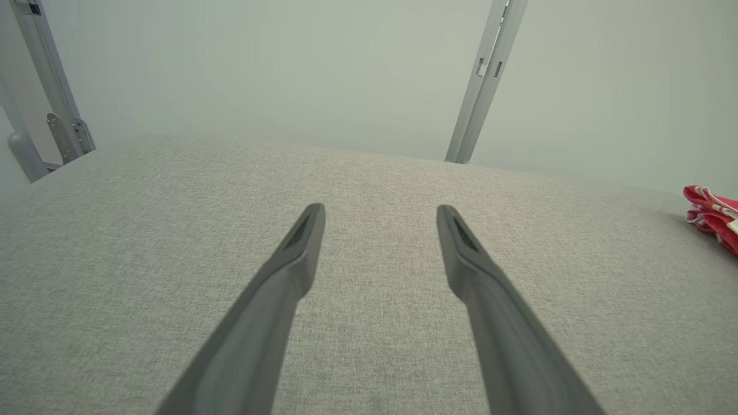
[request] How far into the scene is point 232,281, counting from the camera in inches? Tell me briefly.
[reply] Point 232,281 has a depth from the camera of 8.2 inches.
[request] How far into the scene is point 578,300, counting from the camera in inches? Tell me briefly.
[reply] Point 578,300 has a depth from the camera of 9.3 inches.
[request] How far into the scene is point 91,193, counting from the camera in inches? Tell me briefly.
[reply] Point 91,193 has a depth from the camera of 10.8 inches.
[request] How far into the scene is point 512,30, counting from the camera in inches? Tell me briefly.
[reply] Point 512,30 has a depth from the camera of 24.0 inches.
[request] How far into the scene is point 598,123, counting from the camera in inches? Tell me briefly.
[reply] Point 598,123 has a depth from the camera of 28.4 inches.
